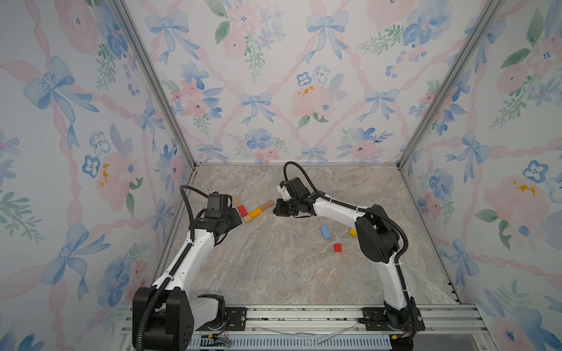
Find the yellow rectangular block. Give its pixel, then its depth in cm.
(255, 212), 102.7 cm
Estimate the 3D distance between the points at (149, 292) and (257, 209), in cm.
64.4
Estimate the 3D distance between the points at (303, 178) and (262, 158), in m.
0.265
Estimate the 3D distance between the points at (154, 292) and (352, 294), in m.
0.670
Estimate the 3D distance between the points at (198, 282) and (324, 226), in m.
0.566
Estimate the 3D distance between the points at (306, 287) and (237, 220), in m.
0.367
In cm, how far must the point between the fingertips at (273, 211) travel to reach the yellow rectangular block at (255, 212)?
10.9
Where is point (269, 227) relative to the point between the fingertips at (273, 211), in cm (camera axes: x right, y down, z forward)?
-1.7, 7.5, 2.8
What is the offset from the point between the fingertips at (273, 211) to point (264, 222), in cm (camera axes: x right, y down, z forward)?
-4.3, 5.5, 4.4
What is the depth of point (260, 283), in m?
0.836
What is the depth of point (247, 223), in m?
1.000
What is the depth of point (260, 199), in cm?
108.2
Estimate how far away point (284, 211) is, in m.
0.869
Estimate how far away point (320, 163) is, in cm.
127.2
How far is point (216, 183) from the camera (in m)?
1.150
